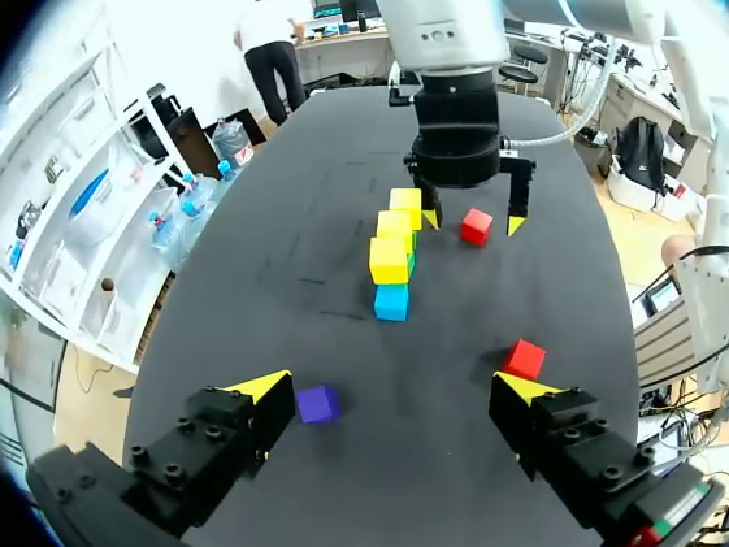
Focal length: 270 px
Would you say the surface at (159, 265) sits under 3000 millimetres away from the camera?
yes

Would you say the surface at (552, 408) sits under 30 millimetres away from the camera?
no

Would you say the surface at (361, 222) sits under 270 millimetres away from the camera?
no

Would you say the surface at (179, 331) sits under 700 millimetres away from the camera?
yes

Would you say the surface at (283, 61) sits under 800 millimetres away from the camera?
no

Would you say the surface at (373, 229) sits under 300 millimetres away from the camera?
no

